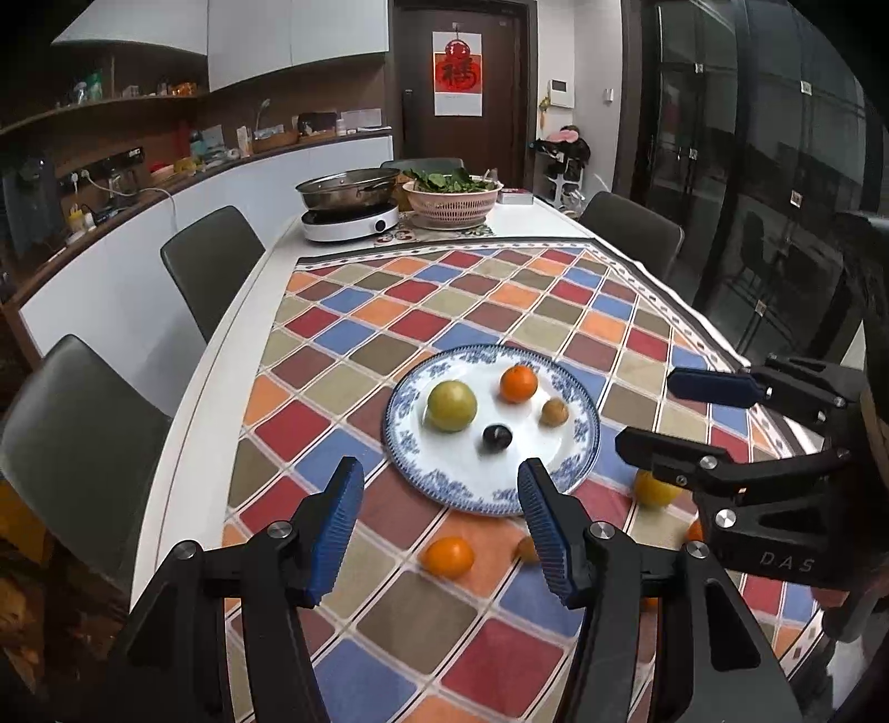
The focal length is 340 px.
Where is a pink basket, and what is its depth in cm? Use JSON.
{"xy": [445, 209], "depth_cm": 71.8}
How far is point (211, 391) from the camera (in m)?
0.387
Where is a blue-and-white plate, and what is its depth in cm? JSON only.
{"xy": [449, 465], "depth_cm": 30.4}
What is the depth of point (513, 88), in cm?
170.7
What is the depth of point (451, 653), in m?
0.187
